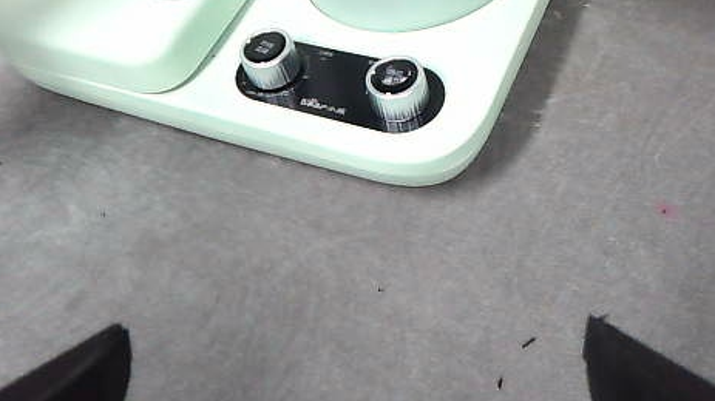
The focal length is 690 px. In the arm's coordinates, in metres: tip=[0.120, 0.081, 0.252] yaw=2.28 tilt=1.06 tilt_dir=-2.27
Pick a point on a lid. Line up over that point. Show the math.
Lid: pixel (77, 11)
Where the gripper would land: below the picture
Error right in the picture ≈ -0.220 m
Error up in the picture ≈ 0.309 m
Picture right, in the arm's axes = (cos(yaw), sin(yaw)) = (cos(2.28), sin(2.28)) = (-0.651, 0.759)
Picture up, in the arm's axes = (-sin(yaw), cos(yaw)) = (-0.759, -0.651)
Move = error right × picture right + error up × picture up = -0.220 × (-0.651, 0.759) + 0.309 × (-0.759, -0.651) = (-0.091, -0.368) m
New position = tip + move = (0.120, 0.081) + (-0.091, -0.368) = (0.029, -0.287) m
Length of the move = √((-0.091)² + (-0.368)²) = 0.379 m
Lined up before the move (within 0.02 m)? 0.379 ≥ 0.02, so no
